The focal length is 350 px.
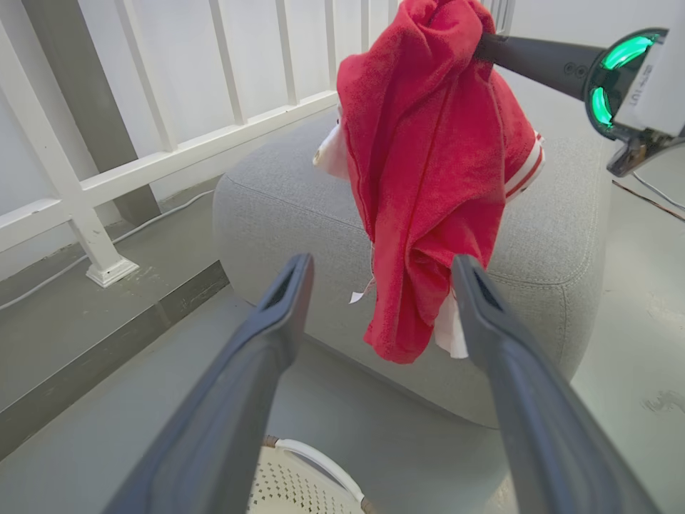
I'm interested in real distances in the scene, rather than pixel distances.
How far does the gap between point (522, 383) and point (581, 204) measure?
1.433 ft

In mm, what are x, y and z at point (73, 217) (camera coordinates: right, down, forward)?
(-455, -67, 614)

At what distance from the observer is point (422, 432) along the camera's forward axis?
0.529m

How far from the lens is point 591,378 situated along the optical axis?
580mm

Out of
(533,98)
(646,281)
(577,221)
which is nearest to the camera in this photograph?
(577,221)

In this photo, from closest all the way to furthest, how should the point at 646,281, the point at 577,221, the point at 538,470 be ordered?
the point at 538,470
the point at 577,221
the point at 646,281

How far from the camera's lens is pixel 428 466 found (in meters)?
0.493

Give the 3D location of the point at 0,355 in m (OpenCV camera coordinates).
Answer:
(-0.541, 0.156, 0.573)

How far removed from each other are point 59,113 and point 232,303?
1.777ft

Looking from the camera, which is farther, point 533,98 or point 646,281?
point 646,281

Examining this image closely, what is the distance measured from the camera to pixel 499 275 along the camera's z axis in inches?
13.35

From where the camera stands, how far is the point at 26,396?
52.1 centimetres

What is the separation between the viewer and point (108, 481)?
1.626 feet

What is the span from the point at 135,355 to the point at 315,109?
76.4 centimetres

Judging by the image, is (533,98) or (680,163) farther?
(680,163)

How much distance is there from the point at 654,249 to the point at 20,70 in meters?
1.346

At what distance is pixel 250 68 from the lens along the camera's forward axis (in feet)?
3.122

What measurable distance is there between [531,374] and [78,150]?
0.998 meters

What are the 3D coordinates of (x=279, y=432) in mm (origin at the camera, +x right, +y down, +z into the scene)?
(-94, 264, 539)

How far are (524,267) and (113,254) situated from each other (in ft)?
2.348

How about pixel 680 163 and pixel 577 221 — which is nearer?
pixel 577 221

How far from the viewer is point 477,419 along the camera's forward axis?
426 mm

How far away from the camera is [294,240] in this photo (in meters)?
0.446
